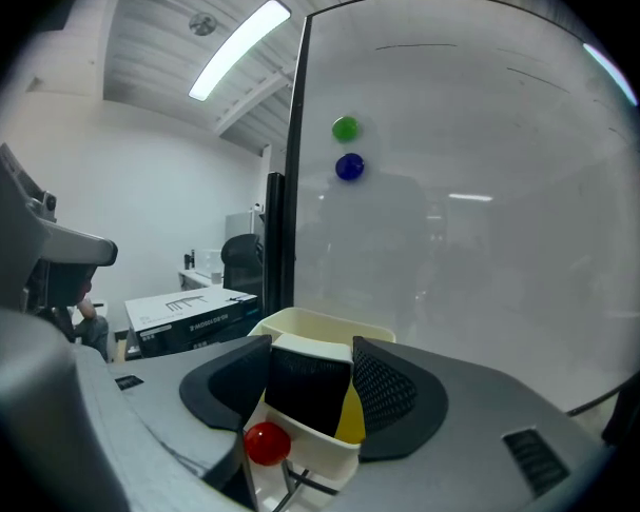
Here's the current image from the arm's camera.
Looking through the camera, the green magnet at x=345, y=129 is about 6.1 in away.
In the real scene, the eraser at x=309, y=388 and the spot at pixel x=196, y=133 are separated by 120.6 in, point to point.
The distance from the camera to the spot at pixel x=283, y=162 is 114.0 in.
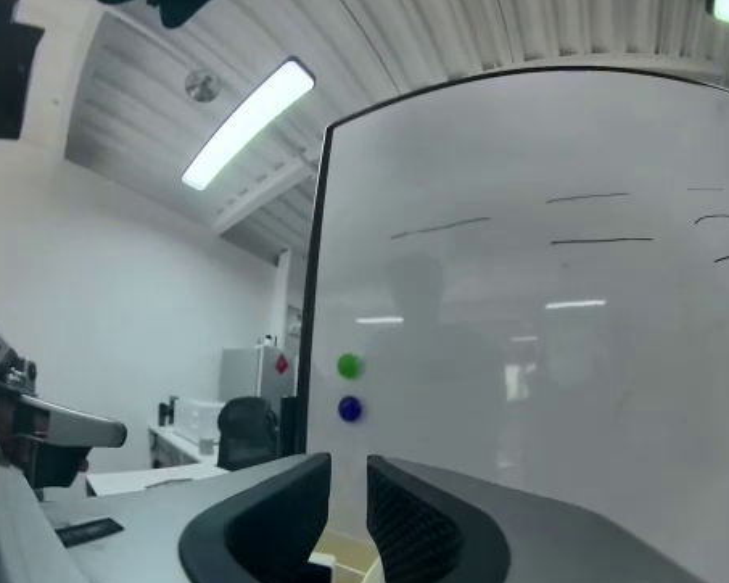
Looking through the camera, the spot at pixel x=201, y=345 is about 84.3 in away.
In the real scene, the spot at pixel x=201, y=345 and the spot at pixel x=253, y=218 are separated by 62.4 in, point to point.
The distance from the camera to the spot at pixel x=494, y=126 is 13.3 in.
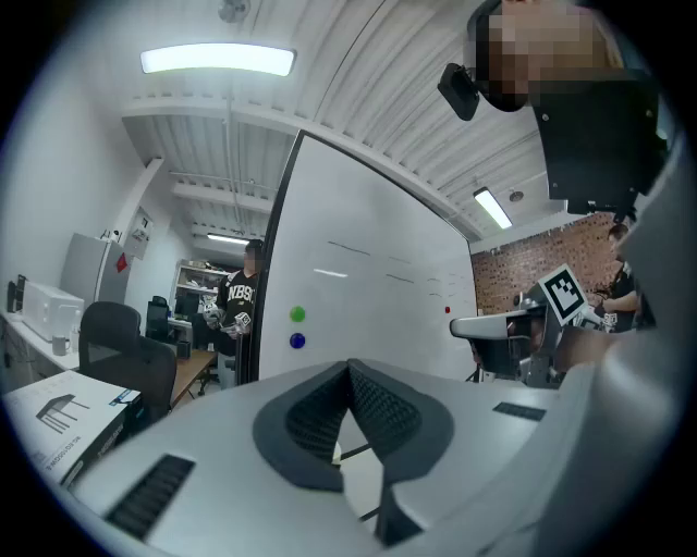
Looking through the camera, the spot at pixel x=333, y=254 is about 15.7 in away.
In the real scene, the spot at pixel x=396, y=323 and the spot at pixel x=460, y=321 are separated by 11.9 in, point to point.
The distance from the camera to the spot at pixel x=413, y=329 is 20.2 in.
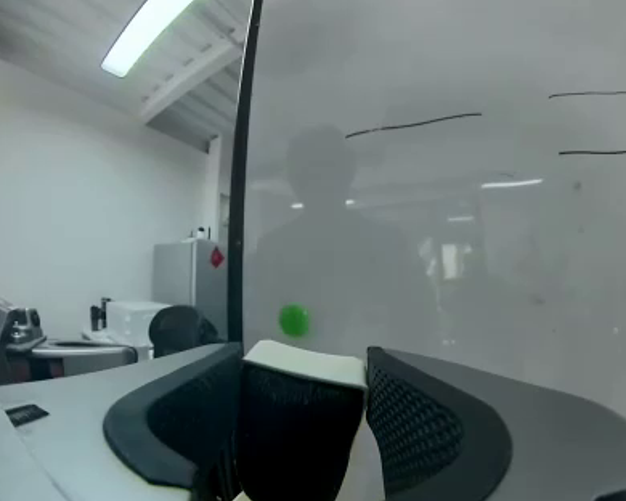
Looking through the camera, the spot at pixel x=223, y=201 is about 113.3 in away.
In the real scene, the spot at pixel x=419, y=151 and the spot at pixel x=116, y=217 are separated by 102.4 in, point to point.
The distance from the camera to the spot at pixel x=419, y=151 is 7.4 in.
